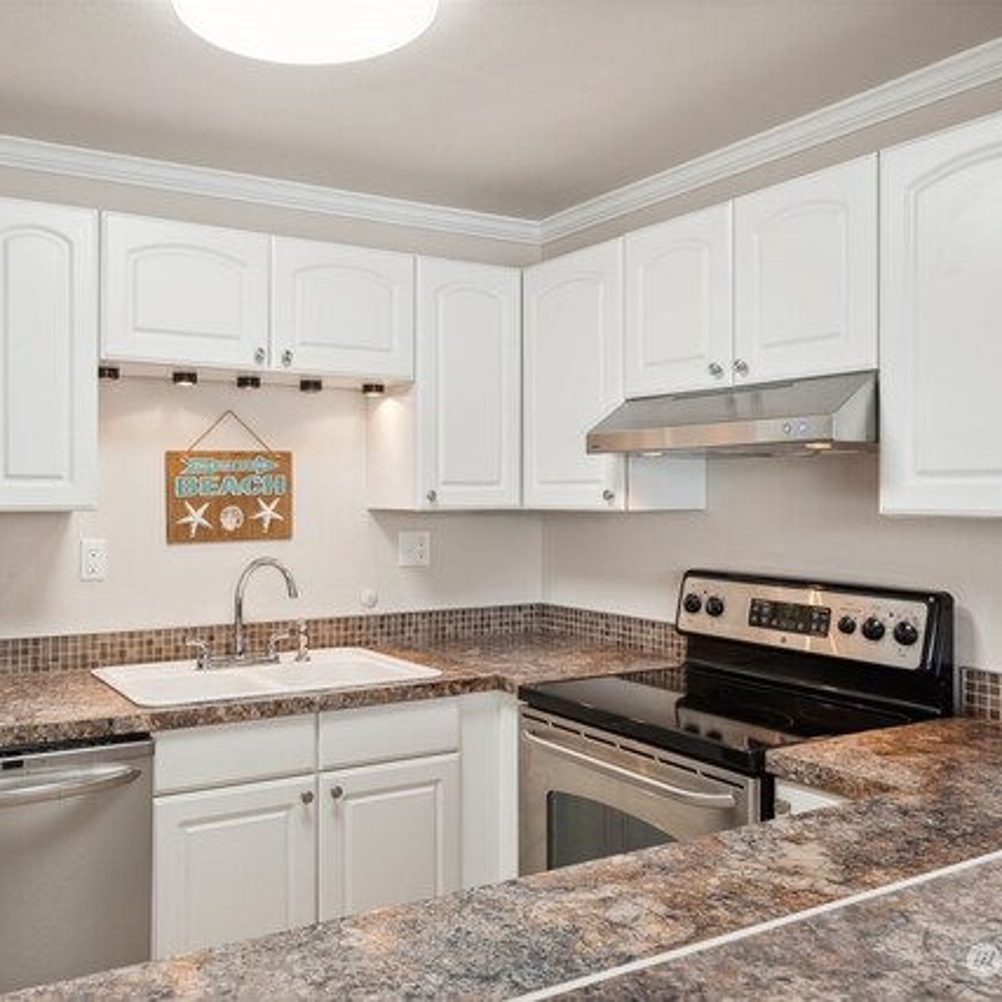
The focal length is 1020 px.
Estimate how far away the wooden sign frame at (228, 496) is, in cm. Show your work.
Opposite edges: (164, 496), (293, 496)
True size: about 38.7 cm
Apparent size = 293 - 164 = 129 px
Depth = focal length * true size / apparent size = 1020 * 38.7 / 129 = 306.0 cm
